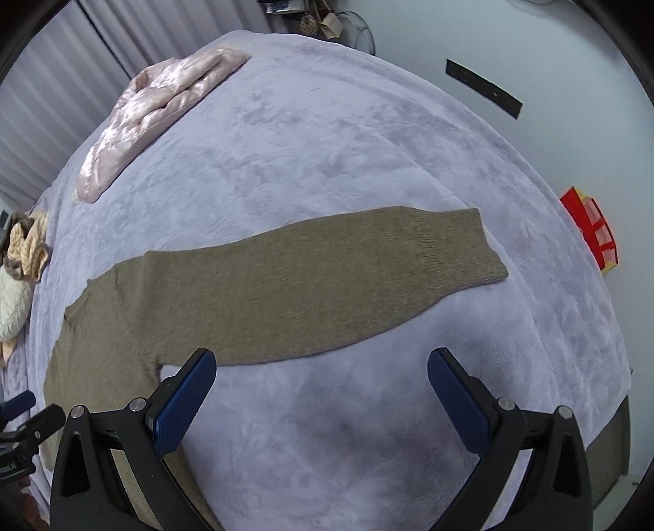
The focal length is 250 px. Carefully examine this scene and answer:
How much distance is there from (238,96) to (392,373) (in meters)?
0.540

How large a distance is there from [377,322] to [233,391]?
15.5 cm

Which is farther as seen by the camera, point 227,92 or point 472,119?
point 227,92

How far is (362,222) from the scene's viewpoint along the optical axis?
23.9 cm

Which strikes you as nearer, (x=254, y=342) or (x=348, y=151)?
(x=254, y=342)

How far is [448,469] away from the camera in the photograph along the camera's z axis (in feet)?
0.514

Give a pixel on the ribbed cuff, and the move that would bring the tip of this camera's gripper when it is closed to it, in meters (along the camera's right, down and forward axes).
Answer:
[466,245], offset (0.141, -0.069, 0.085)

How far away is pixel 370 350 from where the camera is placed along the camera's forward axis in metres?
0.208

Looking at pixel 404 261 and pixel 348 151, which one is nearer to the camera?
pixel 404 261

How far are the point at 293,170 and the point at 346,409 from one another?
0.259 metres

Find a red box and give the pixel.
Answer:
(591, 233)

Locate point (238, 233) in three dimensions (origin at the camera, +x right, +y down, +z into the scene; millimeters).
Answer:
(-95, -53, 278)

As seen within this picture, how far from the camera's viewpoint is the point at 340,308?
0.221m

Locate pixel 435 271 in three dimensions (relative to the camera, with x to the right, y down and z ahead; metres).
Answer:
(0.105, -0.007, 0.212)

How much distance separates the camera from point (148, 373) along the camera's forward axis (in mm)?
245

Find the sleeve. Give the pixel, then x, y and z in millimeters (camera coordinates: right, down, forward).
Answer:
(307, 282), at (-12, 3, 236)

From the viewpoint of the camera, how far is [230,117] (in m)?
0.363

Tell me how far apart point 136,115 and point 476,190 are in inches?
27.75

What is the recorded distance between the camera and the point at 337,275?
9.07 inches

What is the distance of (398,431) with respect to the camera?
180 millimetres
